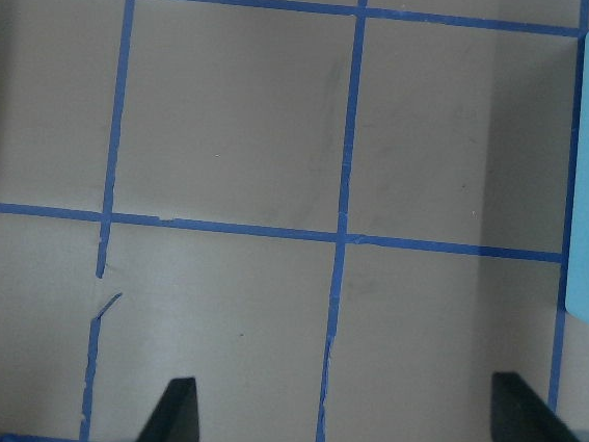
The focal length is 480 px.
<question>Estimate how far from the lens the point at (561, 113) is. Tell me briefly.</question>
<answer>The point at (561, 113) appears at a camera distance of 49.8 cm.</answer>
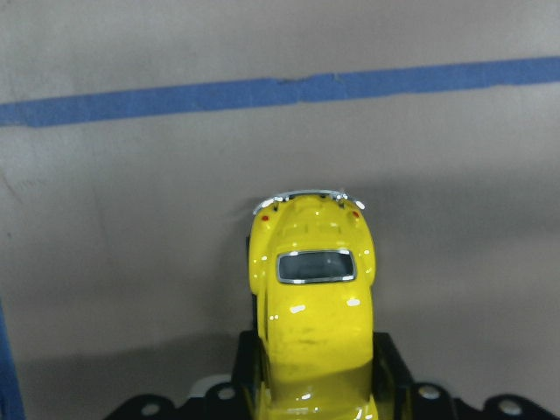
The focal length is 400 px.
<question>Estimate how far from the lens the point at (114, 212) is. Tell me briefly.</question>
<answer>The point at (114, 212) appears at a camera distance of 16.1 cm.</answer>
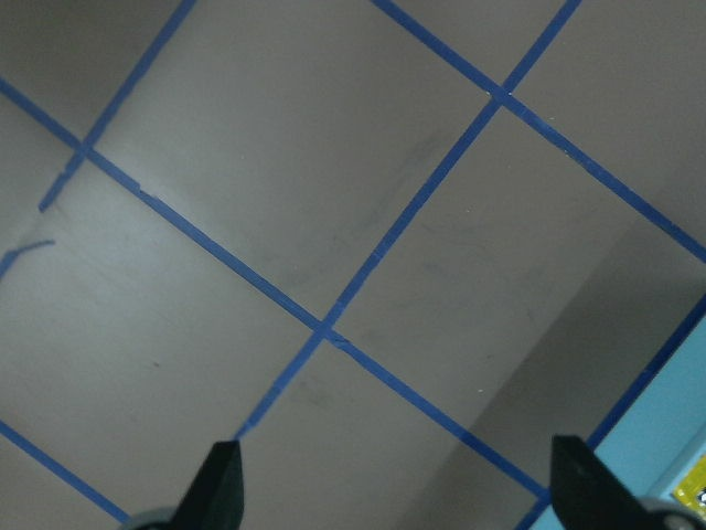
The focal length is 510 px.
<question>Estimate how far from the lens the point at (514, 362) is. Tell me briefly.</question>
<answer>The point at (514, 362) appears at a camera distance of 42.8 cm.</answer>
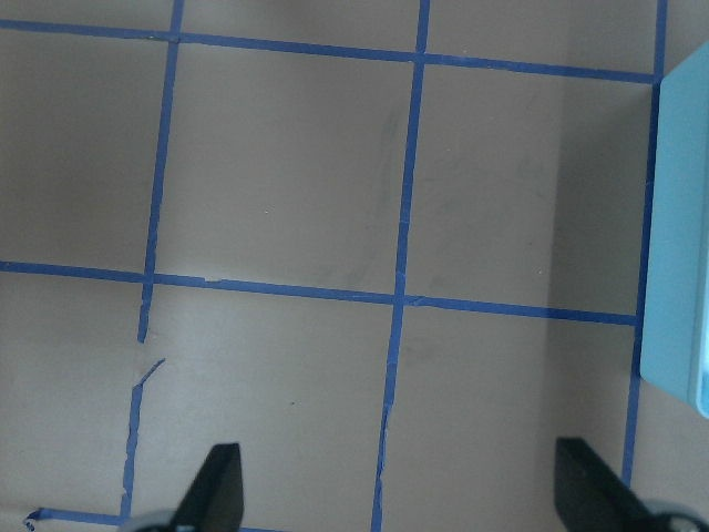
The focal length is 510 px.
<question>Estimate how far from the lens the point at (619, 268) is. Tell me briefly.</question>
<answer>The point at (619, 268) appears at a camera distance of 50.5 cm.</answer>
